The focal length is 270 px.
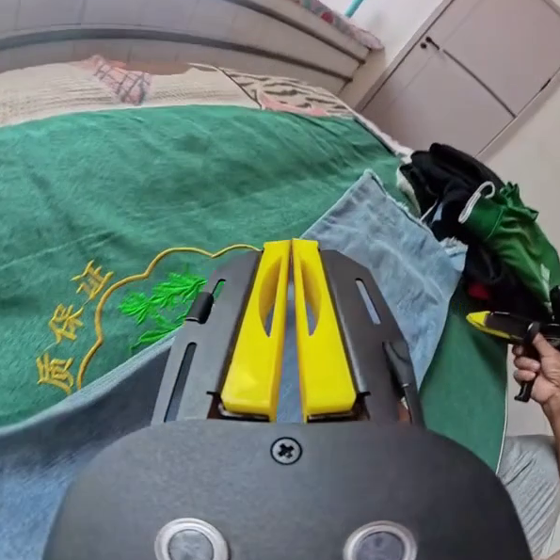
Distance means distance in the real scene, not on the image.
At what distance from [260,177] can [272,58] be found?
180.0 cm

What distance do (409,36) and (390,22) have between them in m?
0.287

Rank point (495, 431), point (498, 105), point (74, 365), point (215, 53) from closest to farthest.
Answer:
point (74, 365)
point (495, 431)
point (215, 53)
point (498, 105)

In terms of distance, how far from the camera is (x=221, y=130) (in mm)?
464

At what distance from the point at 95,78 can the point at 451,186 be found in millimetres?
906

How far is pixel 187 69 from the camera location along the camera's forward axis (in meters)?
0.588

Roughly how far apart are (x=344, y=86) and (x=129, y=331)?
332.2cm

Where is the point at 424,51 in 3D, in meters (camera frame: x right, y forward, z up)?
(1.520, 1.880, 2.397)

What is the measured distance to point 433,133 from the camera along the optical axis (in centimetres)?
234.0

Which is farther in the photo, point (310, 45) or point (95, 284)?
point (310, 45)

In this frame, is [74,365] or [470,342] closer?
[74,365]

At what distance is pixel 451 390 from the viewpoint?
1.417 ft

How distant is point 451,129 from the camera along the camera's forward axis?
2.214 metres

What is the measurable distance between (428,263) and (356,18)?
329.7 centimetres

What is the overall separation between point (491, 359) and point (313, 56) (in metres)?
2.489

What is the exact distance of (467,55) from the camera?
1663 millimetres

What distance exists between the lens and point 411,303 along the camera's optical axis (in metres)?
0.461

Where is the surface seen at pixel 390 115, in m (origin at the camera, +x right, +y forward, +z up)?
(1.244, 2.478, 1.849)

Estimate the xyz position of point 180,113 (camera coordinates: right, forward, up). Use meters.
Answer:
(-0.198, 0.428, 0.313)

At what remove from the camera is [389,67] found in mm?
2168

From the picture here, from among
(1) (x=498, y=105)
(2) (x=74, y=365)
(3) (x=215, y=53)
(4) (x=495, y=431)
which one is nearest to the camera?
(2) (x=74, y=365)

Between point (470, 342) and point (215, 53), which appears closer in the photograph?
point (470, 342)

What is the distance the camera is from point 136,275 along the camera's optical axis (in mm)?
277
